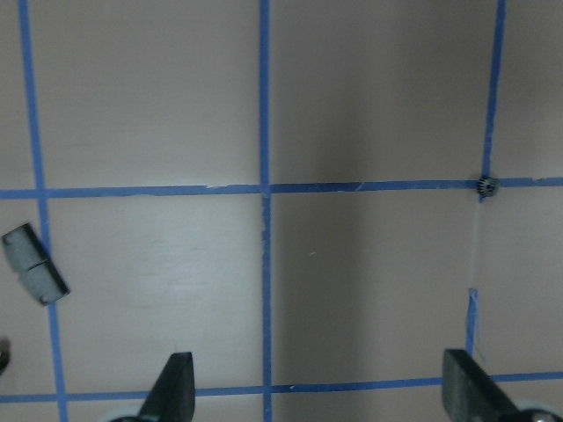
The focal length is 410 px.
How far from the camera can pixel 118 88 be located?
417 mm

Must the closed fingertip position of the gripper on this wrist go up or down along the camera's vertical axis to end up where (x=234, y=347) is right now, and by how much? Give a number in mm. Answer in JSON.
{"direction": "down", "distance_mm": 99}

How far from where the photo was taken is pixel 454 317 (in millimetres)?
478

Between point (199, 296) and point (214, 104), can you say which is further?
point (199, 296)

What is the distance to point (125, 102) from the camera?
420 millimetres

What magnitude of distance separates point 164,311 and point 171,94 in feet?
0.782

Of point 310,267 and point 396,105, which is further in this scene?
point 310,267

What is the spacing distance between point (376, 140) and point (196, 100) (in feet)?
0.638

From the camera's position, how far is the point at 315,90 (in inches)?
16.74

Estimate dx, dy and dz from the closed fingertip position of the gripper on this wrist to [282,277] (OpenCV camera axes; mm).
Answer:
(-14, 16, 300)

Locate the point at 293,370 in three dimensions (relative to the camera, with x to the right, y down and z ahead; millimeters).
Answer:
(11, 186, 481)

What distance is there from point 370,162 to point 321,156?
0.054 metres

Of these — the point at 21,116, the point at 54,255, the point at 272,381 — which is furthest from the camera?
the point at 272,381

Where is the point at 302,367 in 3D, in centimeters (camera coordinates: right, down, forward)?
(2.2, 18.3, 48.1)

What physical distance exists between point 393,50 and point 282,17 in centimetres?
11.9

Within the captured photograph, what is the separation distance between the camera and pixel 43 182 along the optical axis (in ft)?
1.414

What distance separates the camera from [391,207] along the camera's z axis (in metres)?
0.451

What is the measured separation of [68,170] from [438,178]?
1.304ft

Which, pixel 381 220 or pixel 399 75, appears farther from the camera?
pixel 381 220

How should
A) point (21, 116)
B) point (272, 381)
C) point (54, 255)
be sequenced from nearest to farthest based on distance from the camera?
point (21, 116), point (54, 255), point (272, 381)

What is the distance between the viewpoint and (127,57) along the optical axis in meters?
0.412

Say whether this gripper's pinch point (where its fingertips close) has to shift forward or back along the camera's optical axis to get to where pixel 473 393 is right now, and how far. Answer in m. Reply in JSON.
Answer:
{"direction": "back", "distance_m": 0.040}

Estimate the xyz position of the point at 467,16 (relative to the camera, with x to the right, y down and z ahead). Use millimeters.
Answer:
(189, -202, 418)

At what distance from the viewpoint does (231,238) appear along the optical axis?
0.450m

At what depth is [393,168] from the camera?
444mm

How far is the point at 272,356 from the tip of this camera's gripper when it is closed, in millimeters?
337

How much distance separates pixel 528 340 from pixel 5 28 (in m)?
0.667
